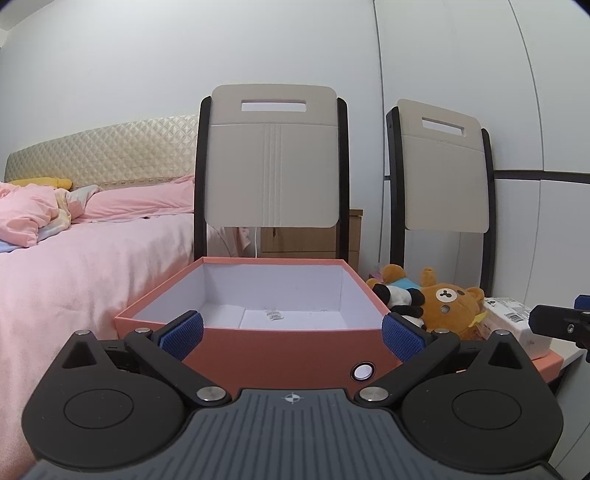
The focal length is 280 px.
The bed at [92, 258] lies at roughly 0.316 m from the camera.
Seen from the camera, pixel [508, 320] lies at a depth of 0.296 m.
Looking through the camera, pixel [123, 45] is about 1.171 m away.
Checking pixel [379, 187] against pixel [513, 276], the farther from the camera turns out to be pixel [379, 187].
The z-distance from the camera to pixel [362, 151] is 1.476 m.
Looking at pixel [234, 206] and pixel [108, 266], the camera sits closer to pixel [108, 266].
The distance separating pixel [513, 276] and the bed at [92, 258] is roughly 0.925 m.
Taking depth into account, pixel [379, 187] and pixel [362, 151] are 0.233 m apart.
